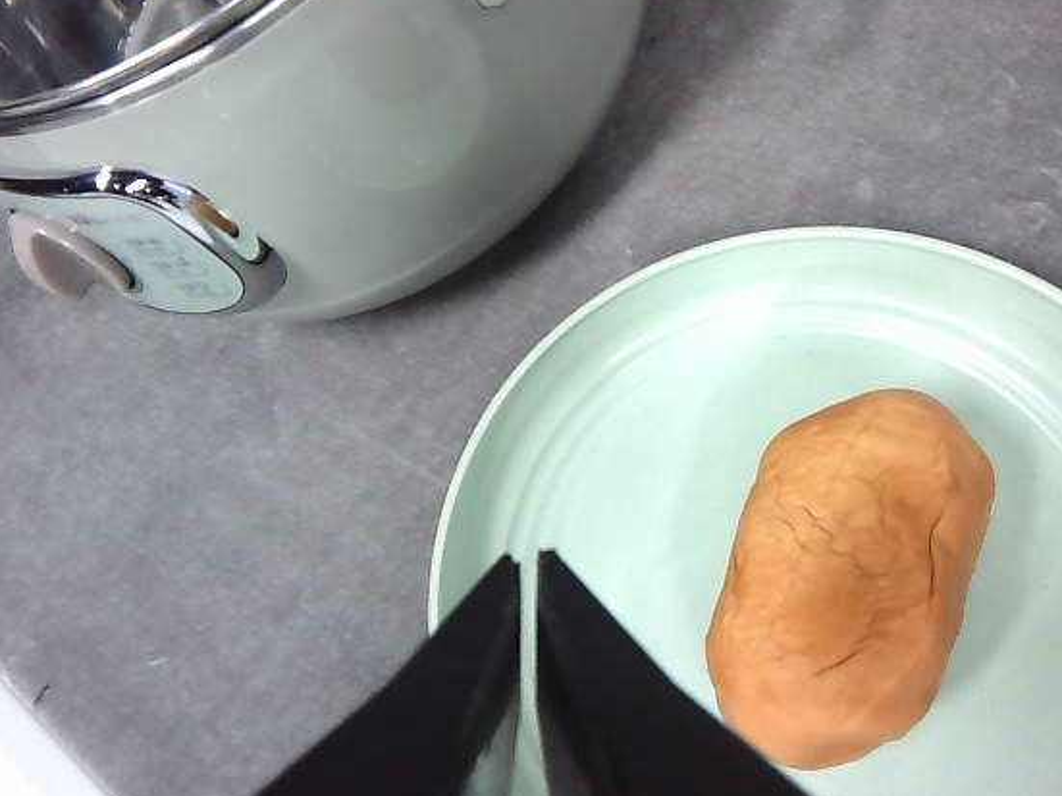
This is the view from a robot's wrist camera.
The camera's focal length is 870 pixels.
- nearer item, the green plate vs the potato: The potato.
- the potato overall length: 8.7 cm.
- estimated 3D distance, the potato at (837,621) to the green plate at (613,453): 10.0 cm.
